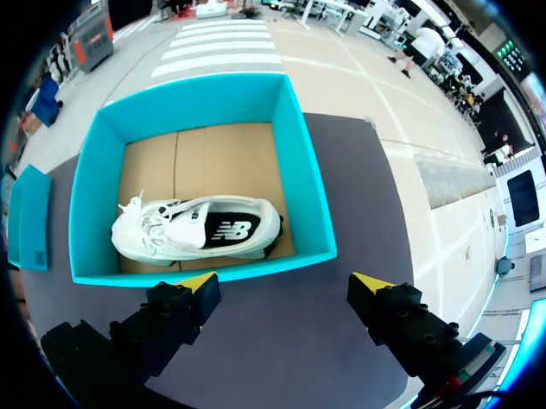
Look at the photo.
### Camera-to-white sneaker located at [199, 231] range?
Depth: 0.19 m.

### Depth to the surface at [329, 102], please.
Around 1.50 m.

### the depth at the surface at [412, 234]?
The depth is 1.28 m.

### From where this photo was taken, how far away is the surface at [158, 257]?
0.21 m, roughly.

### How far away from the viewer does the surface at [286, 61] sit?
Its depth is about 1.61 m.

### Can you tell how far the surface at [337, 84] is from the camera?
About 1.62 m from the camera.

